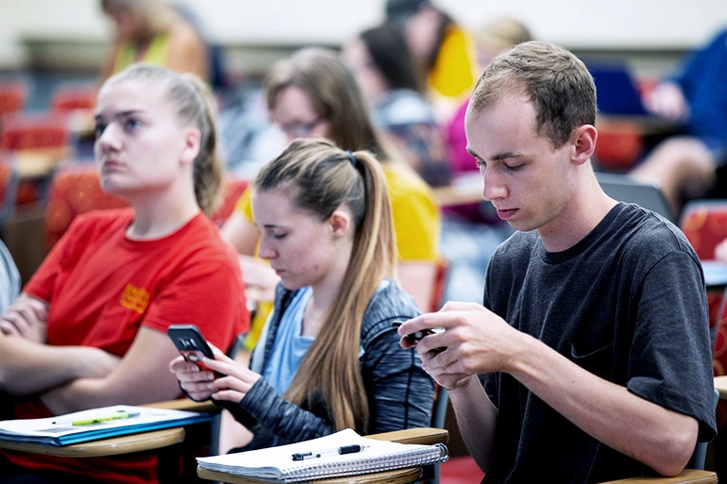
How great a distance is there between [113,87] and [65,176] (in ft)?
8.04

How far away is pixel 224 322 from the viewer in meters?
4.27

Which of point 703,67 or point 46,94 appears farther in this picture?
point 46,94

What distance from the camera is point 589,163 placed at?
305 cm

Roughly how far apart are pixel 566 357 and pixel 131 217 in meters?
2.06

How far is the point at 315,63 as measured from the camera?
18.7 feet

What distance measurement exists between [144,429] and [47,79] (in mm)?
15849

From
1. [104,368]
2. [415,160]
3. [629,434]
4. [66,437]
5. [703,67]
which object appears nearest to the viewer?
[629,434]

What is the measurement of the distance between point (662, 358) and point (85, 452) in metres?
1.19

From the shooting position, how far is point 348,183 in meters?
4.04

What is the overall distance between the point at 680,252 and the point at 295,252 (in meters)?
1.24

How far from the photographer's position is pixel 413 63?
9.12 meters

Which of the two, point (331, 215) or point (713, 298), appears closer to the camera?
point (331, 215)

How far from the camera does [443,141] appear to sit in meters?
9.53

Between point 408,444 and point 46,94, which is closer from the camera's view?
point 408,444

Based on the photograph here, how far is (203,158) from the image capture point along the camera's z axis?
493 centimetres

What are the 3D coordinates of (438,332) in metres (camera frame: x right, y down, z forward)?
(0.11, 0.13, 2.80)

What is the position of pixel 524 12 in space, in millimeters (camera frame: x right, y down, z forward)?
(1456, -2075, 18078)

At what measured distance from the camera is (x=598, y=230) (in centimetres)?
302

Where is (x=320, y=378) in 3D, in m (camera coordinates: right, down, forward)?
(-0.08, 0.26, 3.73)

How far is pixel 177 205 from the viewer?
182 inches

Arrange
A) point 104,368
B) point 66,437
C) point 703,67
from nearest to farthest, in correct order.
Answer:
1. point 66,437
2. point 104,368
3. point 703,67

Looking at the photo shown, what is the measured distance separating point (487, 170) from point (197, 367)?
3.23 ft
